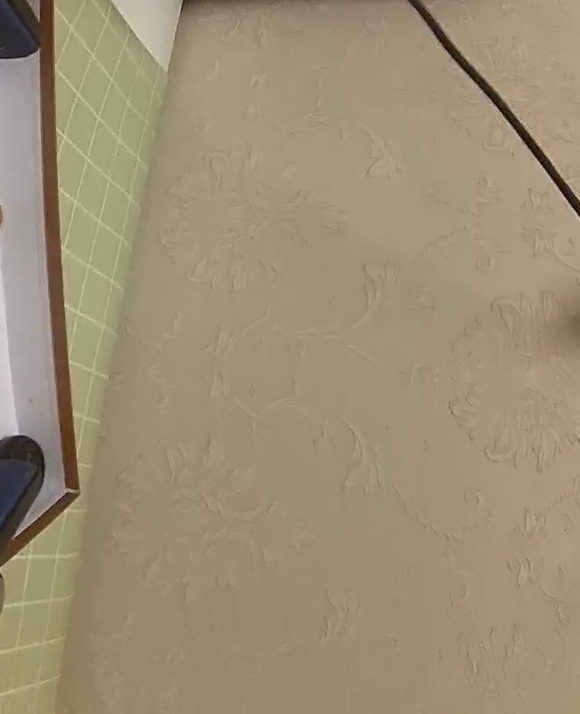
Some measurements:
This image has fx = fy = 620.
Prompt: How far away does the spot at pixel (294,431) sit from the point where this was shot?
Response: about 491 millimeters

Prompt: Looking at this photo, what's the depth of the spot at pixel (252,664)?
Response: about 455 millimeters

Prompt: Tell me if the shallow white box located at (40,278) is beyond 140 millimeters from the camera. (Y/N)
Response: Y

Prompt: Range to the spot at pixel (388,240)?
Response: about 512 millimeters

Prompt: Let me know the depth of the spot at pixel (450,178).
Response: about 514 millimeters

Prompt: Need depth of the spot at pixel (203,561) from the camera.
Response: about 480 millimeters

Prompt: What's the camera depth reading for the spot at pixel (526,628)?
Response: about 428 millimeters

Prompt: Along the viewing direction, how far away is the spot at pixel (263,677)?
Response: about 452 millimeters

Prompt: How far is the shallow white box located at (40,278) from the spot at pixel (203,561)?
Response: about 264 millimeters

